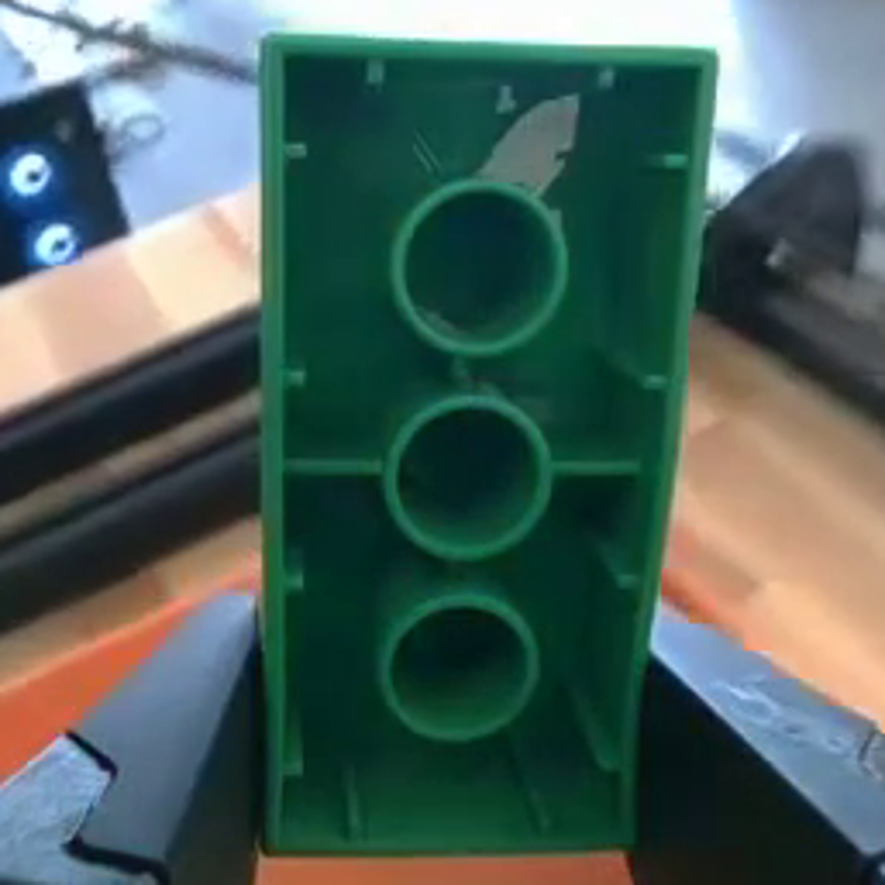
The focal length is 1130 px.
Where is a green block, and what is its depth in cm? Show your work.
Location: (483, 167)
Edges: (488, 46), (488, 852)
Size in the image = 852 - 46 = 806 px
True size: about 6.2 cm
Distance from the camera = focal length * true size / size in the image = 1130 * 6.2 / 806 = 8.7 cm
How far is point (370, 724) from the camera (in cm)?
9.6
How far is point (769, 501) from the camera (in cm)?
28.0
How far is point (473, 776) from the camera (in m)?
0.09
